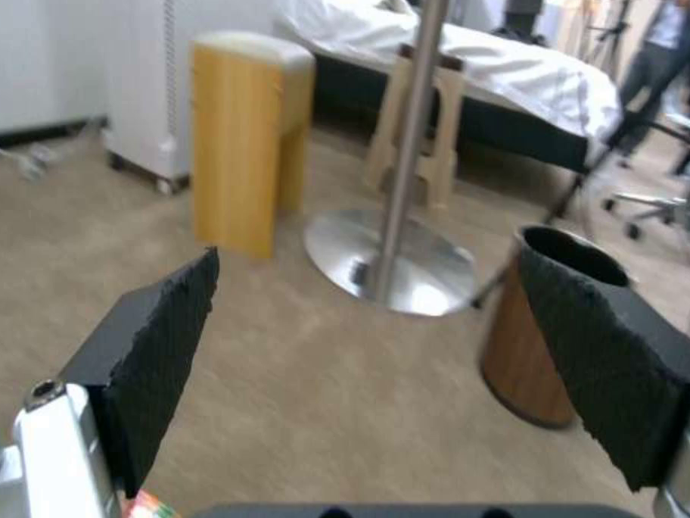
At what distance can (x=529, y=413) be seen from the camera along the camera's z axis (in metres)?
0.776

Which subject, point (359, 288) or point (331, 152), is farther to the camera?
point (331, 152)

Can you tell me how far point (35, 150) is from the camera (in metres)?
1.276

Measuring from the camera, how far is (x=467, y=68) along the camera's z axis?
73.88 inches

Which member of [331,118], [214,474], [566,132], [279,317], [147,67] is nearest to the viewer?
[214,474]

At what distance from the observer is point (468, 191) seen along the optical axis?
1916mm

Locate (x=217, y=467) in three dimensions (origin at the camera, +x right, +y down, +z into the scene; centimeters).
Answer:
(-20.3, 24.9, 58.0)

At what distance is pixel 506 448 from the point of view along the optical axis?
2.351 ft

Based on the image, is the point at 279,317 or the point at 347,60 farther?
the point at 347,60

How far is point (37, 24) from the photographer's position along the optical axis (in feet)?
4.235

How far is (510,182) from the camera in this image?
7.218ft

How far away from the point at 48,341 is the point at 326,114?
2.232 m

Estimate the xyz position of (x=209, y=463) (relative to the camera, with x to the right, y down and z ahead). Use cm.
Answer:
(-21.7, 24.6, 58.4)

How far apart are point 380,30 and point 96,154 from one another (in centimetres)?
144.2

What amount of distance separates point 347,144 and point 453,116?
2.505 feet

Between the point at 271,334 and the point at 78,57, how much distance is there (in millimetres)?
1302

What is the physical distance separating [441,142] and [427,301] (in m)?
0.754

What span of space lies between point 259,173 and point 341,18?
1.386 metres

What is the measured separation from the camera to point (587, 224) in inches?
74.32

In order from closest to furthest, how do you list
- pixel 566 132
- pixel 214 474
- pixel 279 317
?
pixel 214 474 < pixel 279 317 < pixel 566 132

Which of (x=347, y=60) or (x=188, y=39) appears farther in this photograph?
(x=347, y=60)

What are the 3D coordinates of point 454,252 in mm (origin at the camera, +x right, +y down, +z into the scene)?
(388, -18, 1314)

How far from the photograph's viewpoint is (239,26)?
1324 mm
